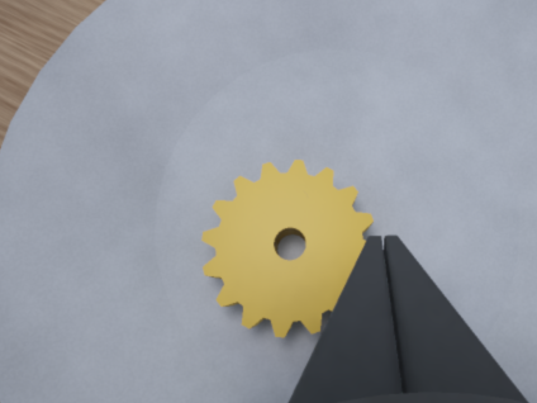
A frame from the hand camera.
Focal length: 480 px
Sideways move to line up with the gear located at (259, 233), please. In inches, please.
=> 1.4 inches to the left.
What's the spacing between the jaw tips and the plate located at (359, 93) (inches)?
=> 3.0 inches.
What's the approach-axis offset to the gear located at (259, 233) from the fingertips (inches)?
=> 0.8 inches.
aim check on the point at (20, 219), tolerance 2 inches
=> Nope.
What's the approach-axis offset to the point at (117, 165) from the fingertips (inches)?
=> 1.8 inches.
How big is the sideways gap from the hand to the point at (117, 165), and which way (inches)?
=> 3.5 inches to the left.
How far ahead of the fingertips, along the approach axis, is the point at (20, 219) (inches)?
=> 1.0 inches.
